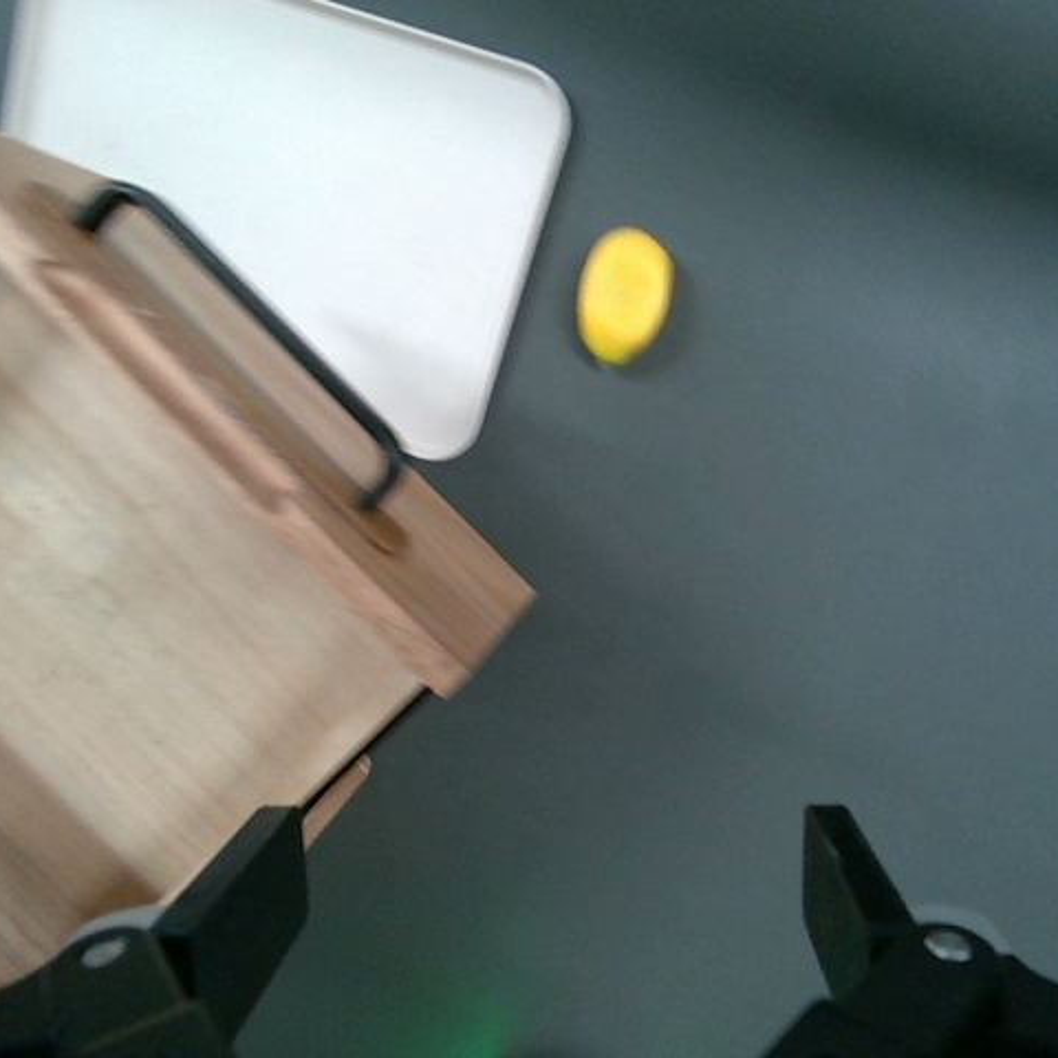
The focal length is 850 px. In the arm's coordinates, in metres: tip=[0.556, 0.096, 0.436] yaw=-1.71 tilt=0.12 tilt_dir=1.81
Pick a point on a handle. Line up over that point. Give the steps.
Handle: pixel (111, 197)
Spot straight below the gripper: (658, 494)
Offset right in the image ≈ -0.187 m
Offset up in the image ≈ 0.152 m
Image right, in the arm's axes = (cos(yaw), sin(yaw)) = (cos(-1.71), sin(-1.71)) = (-0.139, -0.990)
Image up, in the arm's axes = (-sin(yaw), cos(yaw)) = (0.990, -0.139)
Move = offset right · image right + offset up · image up = -0.187 · (-0.139, -0.990) + 0.152 · (0.990, -0.139) = (0.176, 0.164) m
Target = tip + move = (0.556, 0.096) + (0.176, 0.164) = (0.732, 0.260) m
Length of the move = √(0.176² + 0.164²) = 0.241 m
Lined up before the move (within 0.02 m)? 0.241 ≥ 0.02, so no
